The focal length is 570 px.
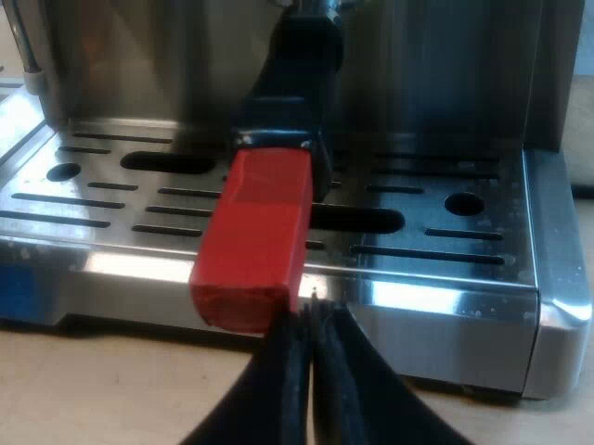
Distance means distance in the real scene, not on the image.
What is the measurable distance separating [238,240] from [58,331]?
0.744 feet

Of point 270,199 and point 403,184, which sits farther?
point 403,184

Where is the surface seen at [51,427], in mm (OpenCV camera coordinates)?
(-119, 92, 268)

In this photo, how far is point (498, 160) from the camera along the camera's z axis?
11.98 inches

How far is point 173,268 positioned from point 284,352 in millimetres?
184

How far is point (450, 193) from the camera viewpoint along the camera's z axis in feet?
0.94

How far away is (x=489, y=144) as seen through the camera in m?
0.32

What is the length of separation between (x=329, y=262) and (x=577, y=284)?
0.343 ft

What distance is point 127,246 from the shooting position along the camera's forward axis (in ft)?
0.91

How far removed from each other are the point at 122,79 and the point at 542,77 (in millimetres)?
238

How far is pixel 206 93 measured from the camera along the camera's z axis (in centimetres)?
33.9

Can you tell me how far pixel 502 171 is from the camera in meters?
0.30

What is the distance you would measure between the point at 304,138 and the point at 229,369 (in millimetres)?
168

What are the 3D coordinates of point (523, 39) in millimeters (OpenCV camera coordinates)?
(108, -96, 283)

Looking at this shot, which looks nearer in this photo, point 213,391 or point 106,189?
point 213,391

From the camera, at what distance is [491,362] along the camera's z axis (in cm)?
24.1

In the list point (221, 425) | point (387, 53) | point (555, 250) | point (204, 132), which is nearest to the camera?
point (221, 425)

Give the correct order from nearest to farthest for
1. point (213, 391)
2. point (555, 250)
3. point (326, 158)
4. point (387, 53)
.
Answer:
point (326, 158)
point (555, 250)
point (213, 391)
point (387, 53)

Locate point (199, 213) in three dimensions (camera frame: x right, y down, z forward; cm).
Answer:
(-5.6, -1.0, 29.8)

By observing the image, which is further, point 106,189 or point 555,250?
point 106,189

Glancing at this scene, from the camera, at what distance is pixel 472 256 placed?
25.3 cm

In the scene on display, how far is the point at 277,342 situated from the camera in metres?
0.10

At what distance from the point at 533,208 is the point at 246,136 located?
6.83 inches
